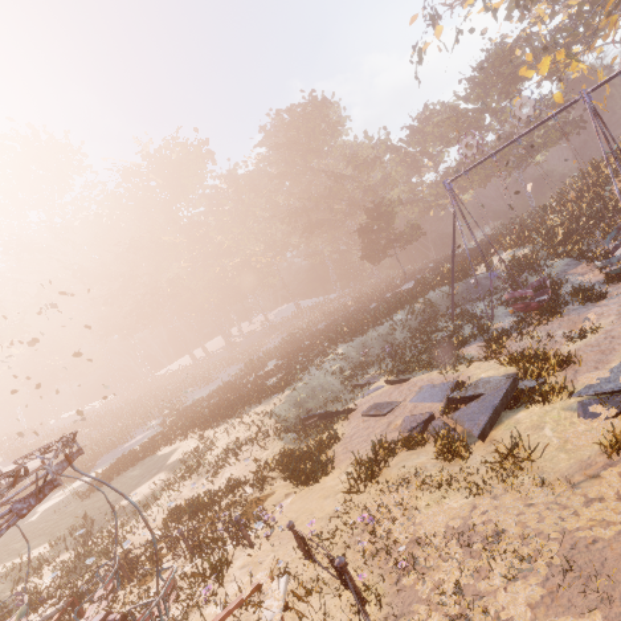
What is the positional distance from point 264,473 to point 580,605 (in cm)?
1015

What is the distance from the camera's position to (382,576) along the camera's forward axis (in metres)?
6.11

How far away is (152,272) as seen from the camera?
190 ft

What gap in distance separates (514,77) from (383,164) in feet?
64.5

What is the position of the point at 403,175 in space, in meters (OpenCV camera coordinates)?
(12.87, -18.45, 57.59)

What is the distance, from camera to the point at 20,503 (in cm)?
435

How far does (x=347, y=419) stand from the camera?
1486 cm

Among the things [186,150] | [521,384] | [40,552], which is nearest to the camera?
[521,384]

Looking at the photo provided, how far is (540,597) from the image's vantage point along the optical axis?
4578 millimetres

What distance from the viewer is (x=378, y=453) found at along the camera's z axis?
10.3m

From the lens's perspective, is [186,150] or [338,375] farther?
[186,150]

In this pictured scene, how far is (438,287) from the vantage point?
27.1 m

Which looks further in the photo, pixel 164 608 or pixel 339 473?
pixel 339 473

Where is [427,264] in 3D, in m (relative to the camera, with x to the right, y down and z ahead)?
(15.19, -5.93, 54.01)

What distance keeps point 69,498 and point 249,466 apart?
13.8m

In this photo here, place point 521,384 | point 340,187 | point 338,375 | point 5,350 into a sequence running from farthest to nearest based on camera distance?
point 5,350
point 340,187
point 338,375
point 521,384

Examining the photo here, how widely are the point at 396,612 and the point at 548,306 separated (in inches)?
525

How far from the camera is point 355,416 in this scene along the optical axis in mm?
14966

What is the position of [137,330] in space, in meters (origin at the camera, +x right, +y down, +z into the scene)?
(-23.56, 2.79, 59.42)

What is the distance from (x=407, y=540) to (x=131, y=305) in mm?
58691

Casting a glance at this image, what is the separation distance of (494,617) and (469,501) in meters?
2.28

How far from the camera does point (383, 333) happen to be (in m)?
24.2
